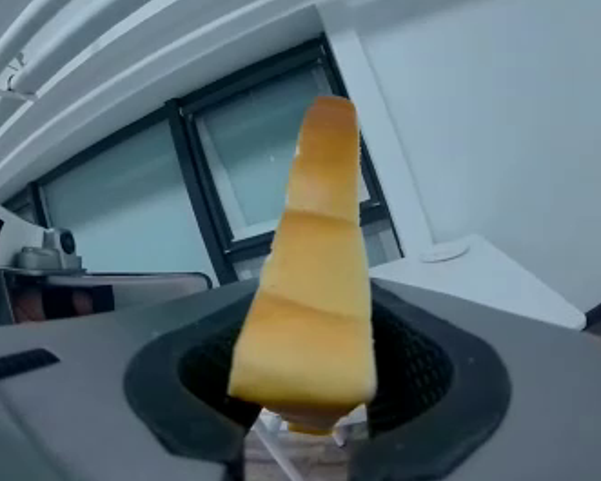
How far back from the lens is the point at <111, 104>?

112.2 centimeters.

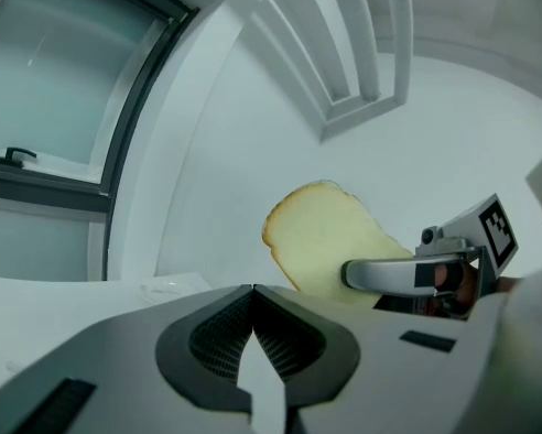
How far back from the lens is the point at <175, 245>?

50.8 centimeters.

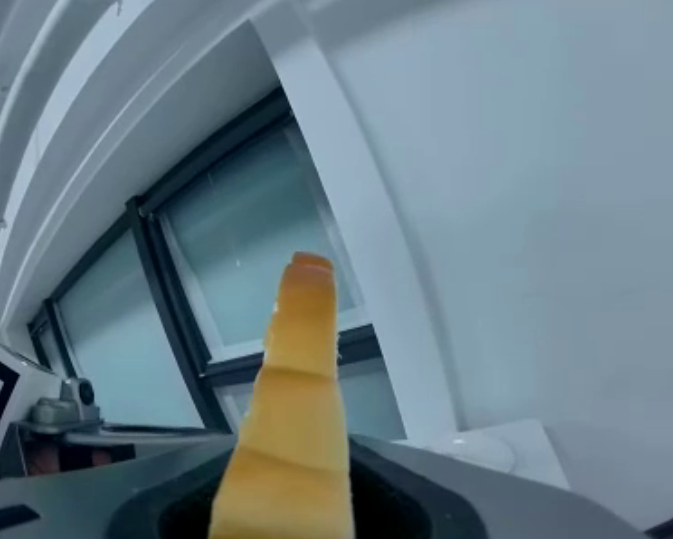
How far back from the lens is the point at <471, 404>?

51.0 centimeters.

